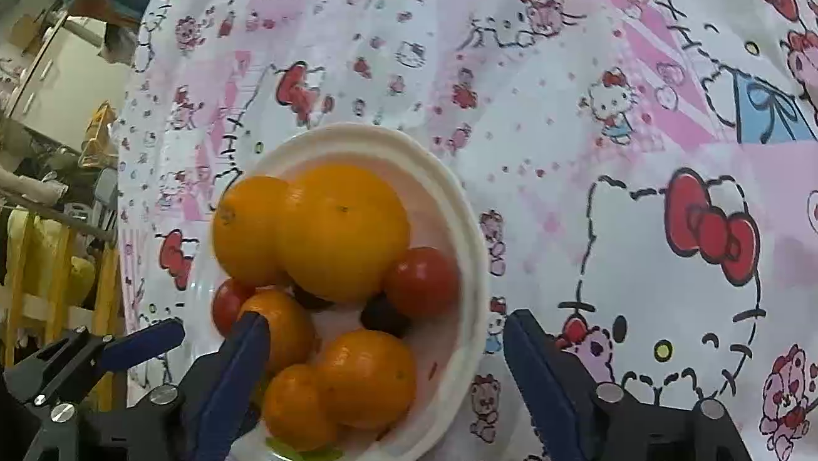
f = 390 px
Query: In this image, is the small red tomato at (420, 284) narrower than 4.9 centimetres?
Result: yep
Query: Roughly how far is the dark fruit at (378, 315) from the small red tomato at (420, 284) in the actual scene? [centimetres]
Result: Around 3.1 centimetres.
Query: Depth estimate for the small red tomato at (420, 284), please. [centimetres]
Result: It's 15.4 centimetres away.
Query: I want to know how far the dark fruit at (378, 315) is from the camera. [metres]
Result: Approximately 0.172 metres.
